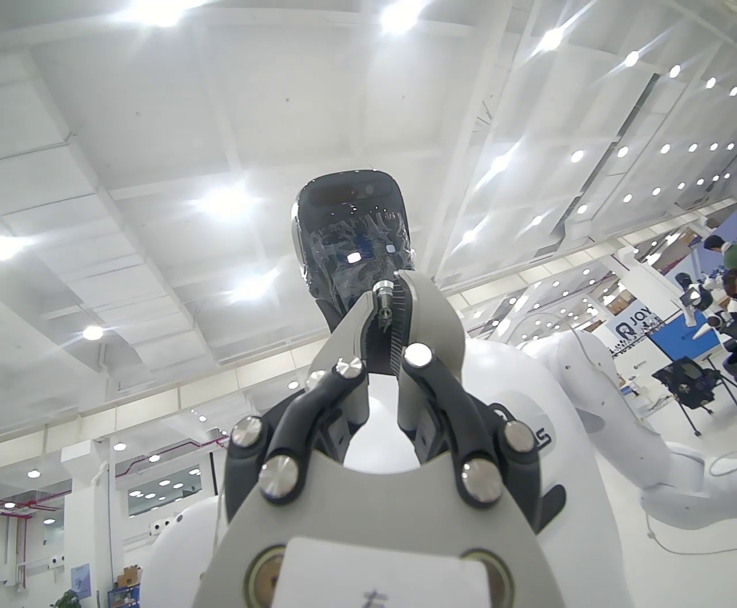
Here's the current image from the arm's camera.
<question>The spot at (x=174, y=297) — depth? Tell me briefly.</question>
<answer>About 3.7m from the camera.</answer>
<question>Depth-wise, which is further back, the spot at (x=217, y=234) or the spot at (x=617, y=573)? Answer in a sentence.</question>
<answer>The spot at (x=217, y=234) is more distant.</answer>
<question>Which is farther away in this picture, the spot at (x=532, y=319) or the spot at (x=608, y=36)? Answer in a sentence.</question>
<answer>The spot at (x=532, y=319) is the more distant one.</answer>
<question>The spot at (x=144, y=128) closer than the spot at (x=549, y=45)?</question>
<answer>yes</answer>
